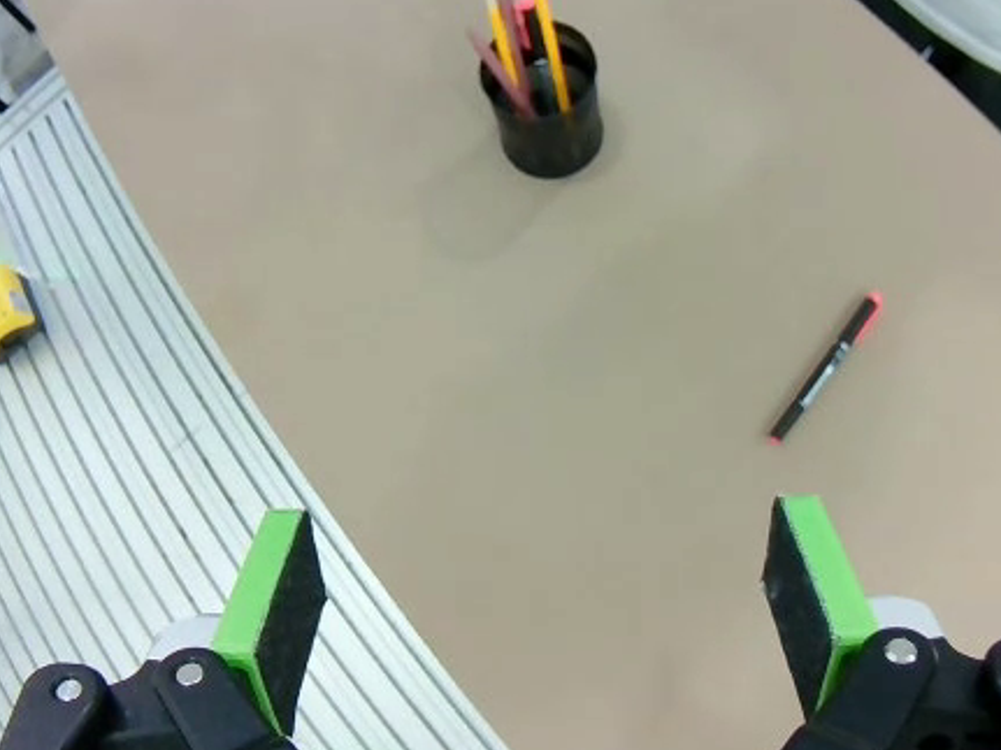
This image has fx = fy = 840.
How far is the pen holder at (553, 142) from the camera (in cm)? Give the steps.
Physical size ~ 9.9 cm
Edge pixels: (531, 50), (573, 173)
Apparent size = sqrt((573 - 531)**2 + (173 - 50)**2) = 130 px
Depth = focal length * physical size / apparent size = 840 * 9.9 / 130 = 64.0 cm
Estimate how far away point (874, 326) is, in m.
0.588
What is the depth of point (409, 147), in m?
0.677
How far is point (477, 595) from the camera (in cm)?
56.6
